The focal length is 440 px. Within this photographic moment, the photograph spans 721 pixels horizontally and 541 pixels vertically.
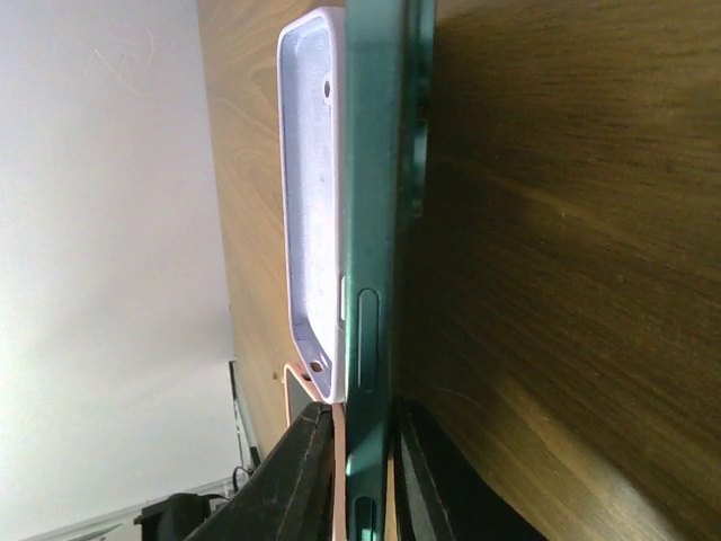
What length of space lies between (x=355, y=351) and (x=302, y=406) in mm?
194

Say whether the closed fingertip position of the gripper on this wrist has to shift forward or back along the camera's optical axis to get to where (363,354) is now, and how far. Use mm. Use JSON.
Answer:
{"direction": "back", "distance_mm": 29}

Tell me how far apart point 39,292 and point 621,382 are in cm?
79.0

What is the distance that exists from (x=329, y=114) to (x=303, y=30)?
0.123 ft

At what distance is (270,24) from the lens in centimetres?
24.2

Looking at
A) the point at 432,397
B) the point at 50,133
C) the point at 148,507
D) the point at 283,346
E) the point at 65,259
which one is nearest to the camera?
the point at 432,397

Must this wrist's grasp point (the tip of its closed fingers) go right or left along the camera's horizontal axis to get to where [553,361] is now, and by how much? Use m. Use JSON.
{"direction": "right", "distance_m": 0.037}

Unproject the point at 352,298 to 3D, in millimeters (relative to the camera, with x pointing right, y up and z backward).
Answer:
(-1, -4, -62)

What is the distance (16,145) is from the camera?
58.5cm

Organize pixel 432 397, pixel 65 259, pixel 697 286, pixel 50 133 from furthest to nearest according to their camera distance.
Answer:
pixel 65 259 → pixel 50 133 → pixel 432 397 → pixel 697 286

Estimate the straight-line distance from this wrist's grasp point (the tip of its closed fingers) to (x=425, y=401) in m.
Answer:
0.047

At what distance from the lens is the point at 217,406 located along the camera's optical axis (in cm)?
86.3

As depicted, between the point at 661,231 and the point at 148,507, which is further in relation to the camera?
the point at 148,507

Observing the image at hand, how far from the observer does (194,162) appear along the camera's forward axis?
0.680 metres

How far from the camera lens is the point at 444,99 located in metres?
0.106

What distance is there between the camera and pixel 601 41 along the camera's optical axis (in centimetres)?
6.8

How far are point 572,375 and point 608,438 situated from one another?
0.012 metres

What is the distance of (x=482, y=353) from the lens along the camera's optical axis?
10.7cm

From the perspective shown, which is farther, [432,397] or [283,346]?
[283,346]

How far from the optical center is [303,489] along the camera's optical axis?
0.060m

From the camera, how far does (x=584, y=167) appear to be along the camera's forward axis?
0.242ft

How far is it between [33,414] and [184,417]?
239 mm

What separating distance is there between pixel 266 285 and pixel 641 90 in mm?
335

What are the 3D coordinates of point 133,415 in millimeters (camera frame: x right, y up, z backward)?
(-417, -260, -796)

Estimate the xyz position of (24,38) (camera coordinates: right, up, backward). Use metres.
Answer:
(-0.426, 0.294, -0.551)

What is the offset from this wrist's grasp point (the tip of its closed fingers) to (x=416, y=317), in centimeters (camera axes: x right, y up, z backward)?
(1.6, 1.9, -4.0)
